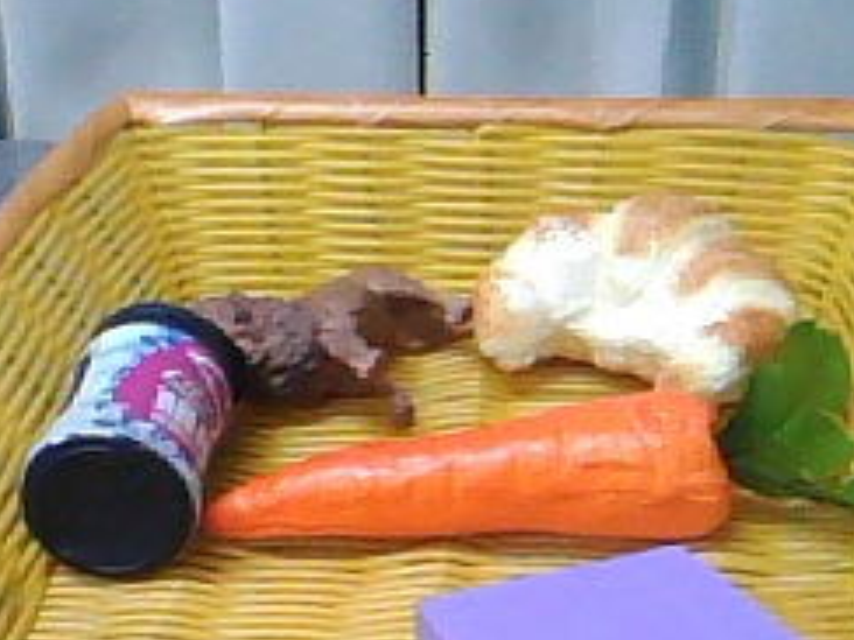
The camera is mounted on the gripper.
Q: Before I do anything, I need to know how wide the dark jar at (113, 473) is. Give it in inches. Reply in plain English.
A: A grasp on the dark jar at (113, 473) requires a jaw opening of about 1.6 inches.
Q: Say the depth of the dark jar at (113, 473). Give it in inches. Reply in plain English.
A: The dark jar at (113, 473) lies at roughly 17.5 inches from the camera.
